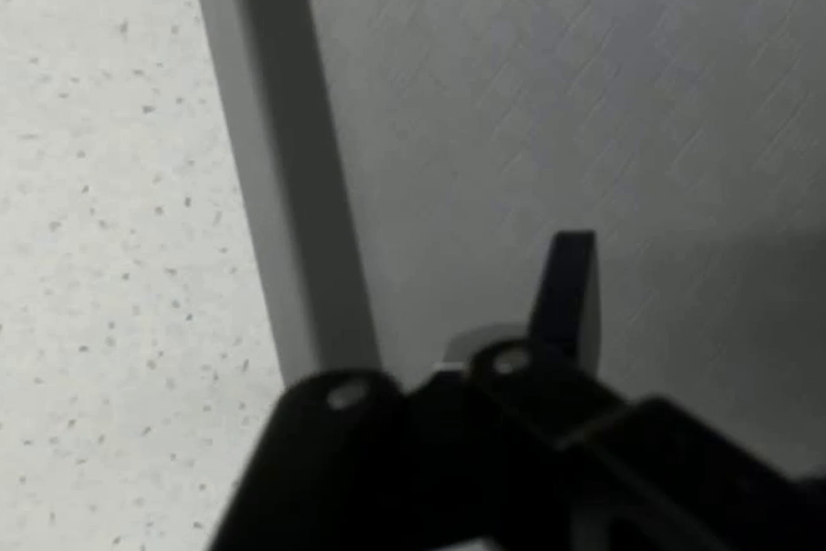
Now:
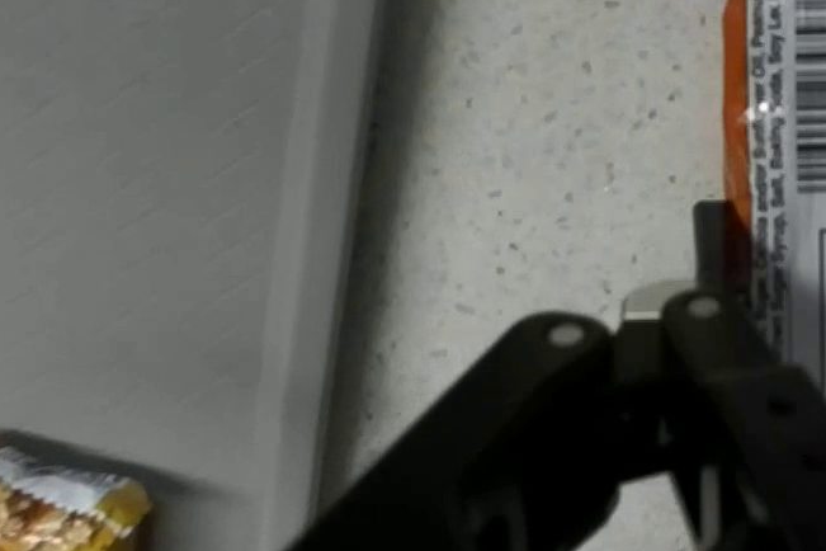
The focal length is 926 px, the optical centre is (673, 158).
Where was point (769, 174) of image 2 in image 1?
moved
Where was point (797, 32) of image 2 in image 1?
moved
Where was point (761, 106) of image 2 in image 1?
moved
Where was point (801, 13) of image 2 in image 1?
moved
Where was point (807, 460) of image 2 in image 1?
on the gripper
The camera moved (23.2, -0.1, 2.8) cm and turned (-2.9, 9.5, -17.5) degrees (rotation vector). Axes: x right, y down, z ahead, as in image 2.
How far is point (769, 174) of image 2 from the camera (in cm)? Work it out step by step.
Same point in image 1: it moved, so can't triangulate
Estimated depth: about 15.6 cm
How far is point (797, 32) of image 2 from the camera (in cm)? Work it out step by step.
Same point in image 1: it moved, so can't triangulate
Estimated depth: about 15.2 cm
